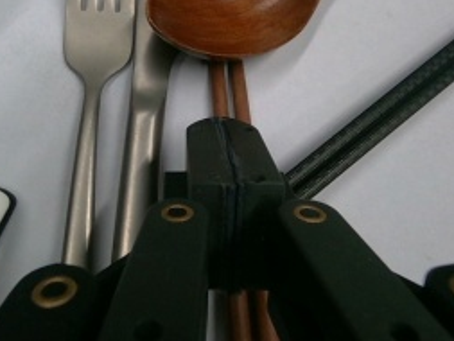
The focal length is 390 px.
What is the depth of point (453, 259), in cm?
11.7
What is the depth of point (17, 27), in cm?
13.4
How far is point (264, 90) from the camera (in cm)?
13.4
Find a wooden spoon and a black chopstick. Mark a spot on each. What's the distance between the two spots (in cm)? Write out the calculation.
Wooden spoon: at (234, 4), depth: about 12.6 cm
Black chopstick: at (379, 121), depth: about 13.1 cm
Offset in the image plane: about 6.2 cm
Depth offset = 13.1 - 12.6 = 0.5 cm
Straight-line distance = sqrt(offset in the image plane^2 + depth offset^2) = sqrt(6.2^2 + 0.5^2) = 6.2 cm
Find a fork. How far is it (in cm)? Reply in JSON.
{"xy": [99, 29], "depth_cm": 13.4}
